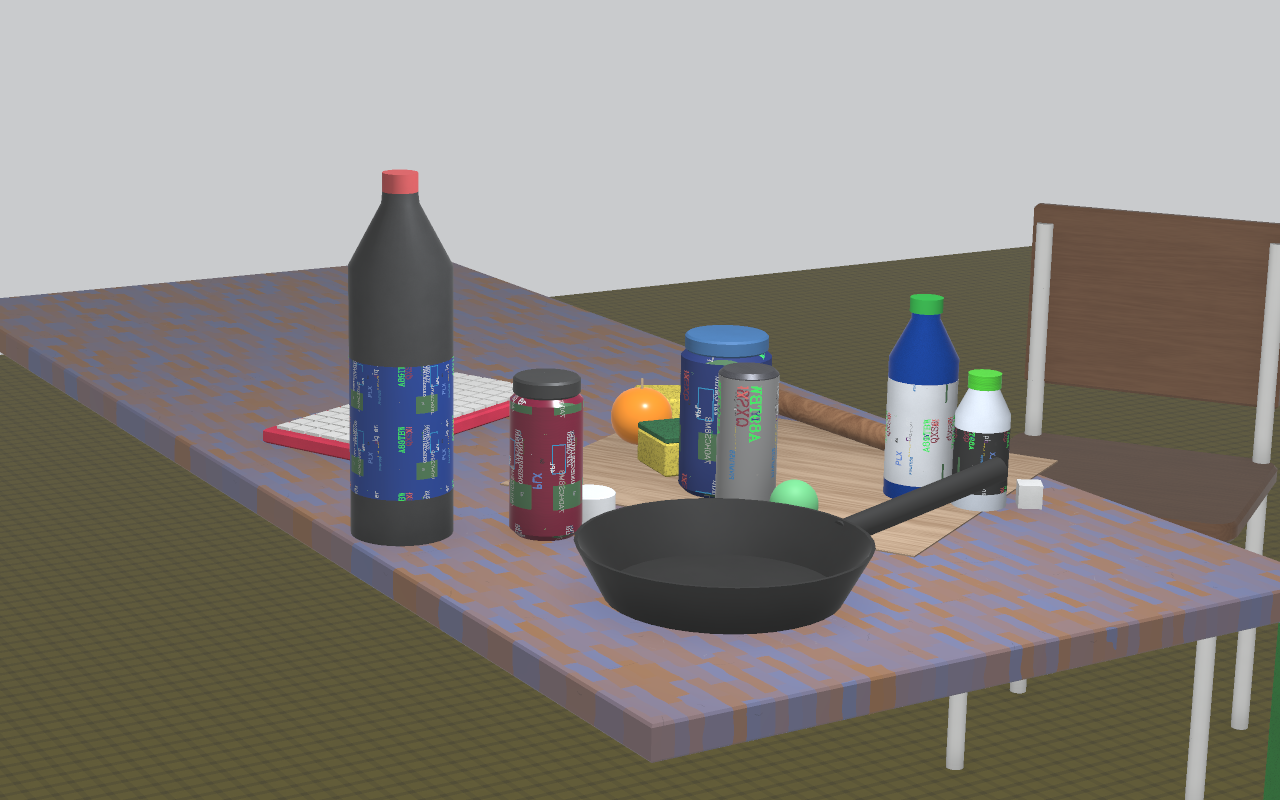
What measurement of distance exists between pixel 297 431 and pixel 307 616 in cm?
224.5

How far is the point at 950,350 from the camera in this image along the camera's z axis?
2207 mm

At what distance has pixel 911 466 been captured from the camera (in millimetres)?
2218

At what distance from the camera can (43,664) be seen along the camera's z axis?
4297 millimetres

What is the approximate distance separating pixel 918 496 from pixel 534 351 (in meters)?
0.836

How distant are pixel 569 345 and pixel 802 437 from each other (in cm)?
46.8

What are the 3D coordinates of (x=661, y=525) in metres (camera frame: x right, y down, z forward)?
(0.018, 0.105, 2.051)

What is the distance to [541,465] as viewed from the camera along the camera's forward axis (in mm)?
2074

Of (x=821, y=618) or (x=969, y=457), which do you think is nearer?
(x=821, y=618)

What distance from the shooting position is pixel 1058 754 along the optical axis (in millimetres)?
3981

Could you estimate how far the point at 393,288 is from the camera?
2.020 meters

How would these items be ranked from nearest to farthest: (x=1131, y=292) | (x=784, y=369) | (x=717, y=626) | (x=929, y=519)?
(x=717, y=626), (x=929, y=519), (x=1131, y=292), (x=784, y=369)

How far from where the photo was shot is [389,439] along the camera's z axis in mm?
2052

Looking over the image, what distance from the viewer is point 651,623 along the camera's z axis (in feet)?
6.203

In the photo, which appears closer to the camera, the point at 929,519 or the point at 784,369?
the point at 929,519

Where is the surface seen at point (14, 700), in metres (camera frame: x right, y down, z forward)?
(-1.050, 0.504, 4.128)

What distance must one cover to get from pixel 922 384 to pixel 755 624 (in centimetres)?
41.2
